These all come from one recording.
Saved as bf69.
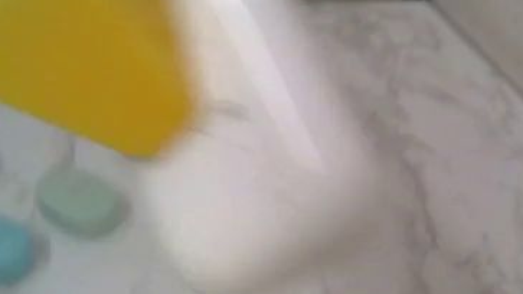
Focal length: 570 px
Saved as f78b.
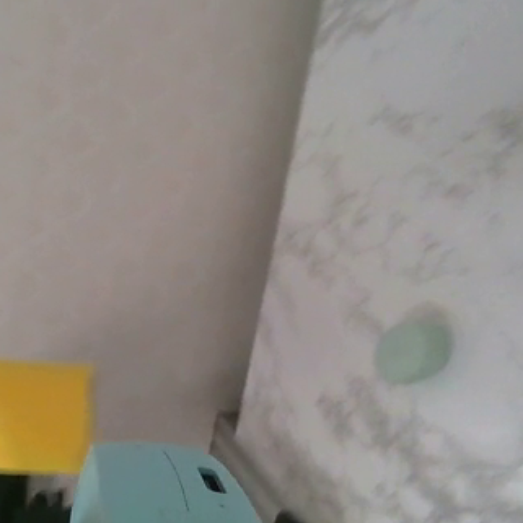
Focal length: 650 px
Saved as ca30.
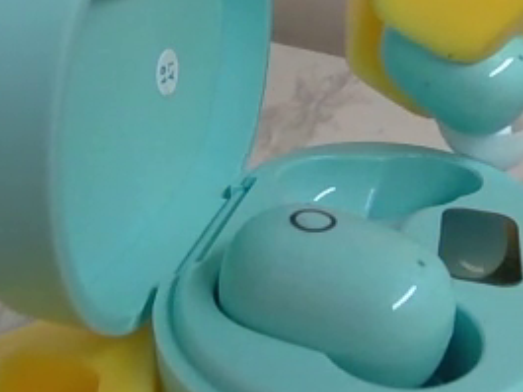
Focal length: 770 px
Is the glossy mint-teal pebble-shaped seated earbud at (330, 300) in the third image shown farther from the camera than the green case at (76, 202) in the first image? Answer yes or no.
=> no
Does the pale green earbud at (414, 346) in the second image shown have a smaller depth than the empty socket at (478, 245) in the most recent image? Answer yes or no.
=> no
